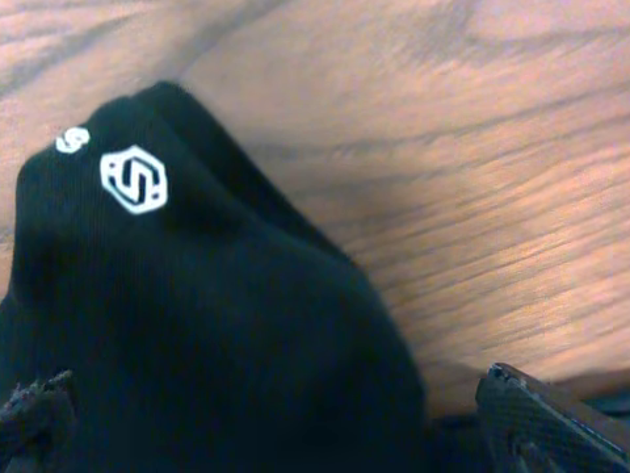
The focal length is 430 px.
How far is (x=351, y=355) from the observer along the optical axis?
0.399 ft

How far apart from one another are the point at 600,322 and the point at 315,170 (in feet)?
0.322

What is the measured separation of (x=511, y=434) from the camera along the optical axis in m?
0.087

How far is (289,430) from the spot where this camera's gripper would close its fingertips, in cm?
2.9

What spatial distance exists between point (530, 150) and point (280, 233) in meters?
0.088

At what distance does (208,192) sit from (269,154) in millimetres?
24

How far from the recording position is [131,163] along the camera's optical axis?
0.413 feet

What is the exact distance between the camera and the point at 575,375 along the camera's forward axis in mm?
131

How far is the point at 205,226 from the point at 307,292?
0.118 ft

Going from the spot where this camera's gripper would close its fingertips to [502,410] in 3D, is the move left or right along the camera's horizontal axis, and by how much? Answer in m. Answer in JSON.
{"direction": "right", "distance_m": 0.047}

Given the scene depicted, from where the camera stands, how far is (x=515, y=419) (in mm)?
86

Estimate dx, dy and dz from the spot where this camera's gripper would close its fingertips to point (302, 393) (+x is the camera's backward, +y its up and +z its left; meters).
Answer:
(-0.023, -0.010, -0.005)

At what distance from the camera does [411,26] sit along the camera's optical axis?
0.505 ft

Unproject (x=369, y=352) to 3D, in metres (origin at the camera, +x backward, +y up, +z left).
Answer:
(-0.123, -0.033, -0.015)

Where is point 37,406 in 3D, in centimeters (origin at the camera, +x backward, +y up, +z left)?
(-7.5, -3.2, 5.2)

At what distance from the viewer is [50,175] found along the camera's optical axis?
124mm

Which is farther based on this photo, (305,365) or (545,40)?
(545,40)

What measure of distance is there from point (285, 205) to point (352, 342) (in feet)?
0.150

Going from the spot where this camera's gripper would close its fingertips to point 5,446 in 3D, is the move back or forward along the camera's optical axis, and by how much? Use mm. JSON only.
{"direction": "back", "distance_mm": 28}

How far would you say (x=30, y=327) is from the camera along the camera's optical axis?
0.378 feet

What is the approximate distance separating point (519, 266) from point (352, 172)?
0.059m

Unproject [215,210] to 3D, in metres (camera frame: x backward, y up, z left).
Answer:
(-0.127, 0.008, 0.030)

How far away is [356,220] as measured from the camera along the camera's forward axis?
13.5 centimetres

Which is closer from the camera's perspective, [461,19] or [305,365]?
[305,365]

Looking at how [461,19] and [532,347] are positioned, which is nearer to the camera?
[532,347]
